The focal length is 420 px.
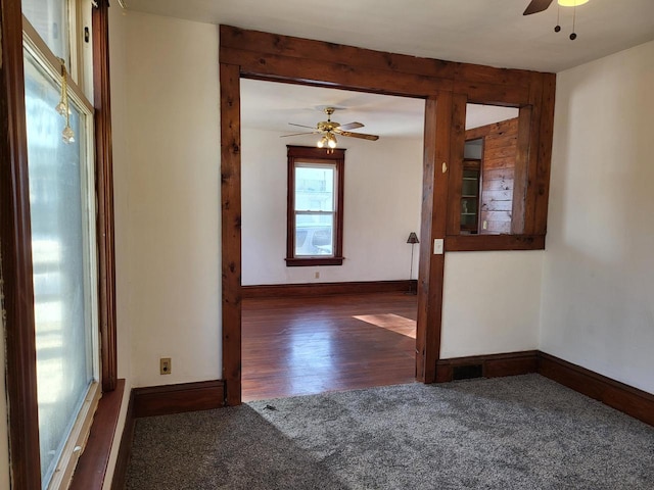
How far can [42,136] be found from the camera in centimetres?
111

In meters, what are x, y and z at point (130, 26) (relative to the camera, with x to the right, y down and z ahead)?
(-1.14, -1.27, 2.43)

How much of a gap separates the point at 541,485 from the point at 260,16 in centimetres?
291

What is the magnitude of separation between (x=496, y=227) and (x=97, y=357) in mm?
4701

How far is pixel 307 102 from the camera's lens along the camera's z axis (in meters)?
4.49

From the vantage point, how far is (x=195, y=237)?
2648 mm

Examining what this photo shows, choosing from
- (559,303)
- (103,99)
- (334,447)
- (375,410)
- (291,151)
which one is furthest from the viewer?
(291,151)

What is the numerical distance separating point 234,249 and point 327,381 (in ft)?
4.37

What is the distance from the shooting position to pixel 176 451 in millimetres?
2246

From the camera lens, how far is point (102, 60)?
1785 millimetres

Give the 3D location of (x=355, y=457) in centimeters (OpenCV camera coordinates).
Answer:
(15, 113, 222)

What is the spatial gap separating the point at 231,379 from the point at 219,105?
1773 millimetres

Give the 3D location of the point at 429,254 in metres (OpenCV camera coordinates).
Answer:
(0.78, 0.07, 3.20)

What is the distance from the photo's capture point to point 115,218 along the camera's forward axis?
2062mm

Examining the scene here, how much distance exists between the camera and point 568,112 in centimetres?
326

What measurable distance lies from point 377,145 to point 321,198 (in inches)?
50.5

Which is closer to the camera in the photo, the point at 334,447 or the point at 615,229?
the point at 334,447

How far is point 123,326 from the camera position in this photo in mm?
2281

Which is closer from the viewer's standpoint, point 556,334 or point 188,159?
point 188,159

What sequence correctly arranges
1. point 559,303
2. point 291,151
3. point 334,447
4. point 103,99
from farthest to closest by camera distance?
1. point 291,151
2. point 559,303
3. point 334,447
4. point 103,99

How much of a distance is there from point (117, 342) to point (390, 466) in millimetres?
1512

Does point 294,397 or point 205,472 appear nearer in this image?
point 205,472

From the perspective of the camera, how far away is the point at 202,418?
8.57ft
